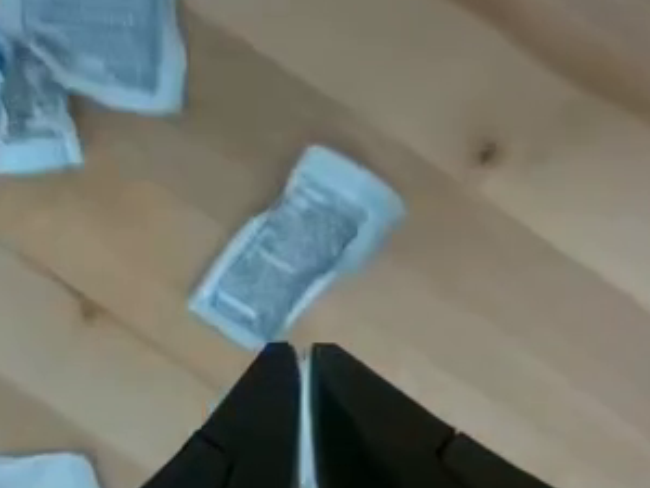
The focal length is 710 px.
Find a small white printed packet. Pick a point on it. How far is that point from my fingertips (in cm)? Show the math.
Where the fingertips would meet: pixel (316, 382), depth ≈ 10.9 cm
Small white printed packet: pixel (297, 265), depth ≈ 18.3 cm
Forward = object depth − fingertip depth = 18.3 − 10.9 = 7.4 cm
Right of the fingertips ≈ 0.2 cm
Down from the fingertips ≈ -1.8 cm
Distance = √(forward² + right² + down²) = √(7.4² + 0.2² + (-1.8)²) = 7.6 cm
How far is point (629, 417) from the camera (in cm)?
18.1
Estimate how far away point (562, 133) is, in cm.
15.6
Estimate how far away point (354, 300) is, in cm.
18.7
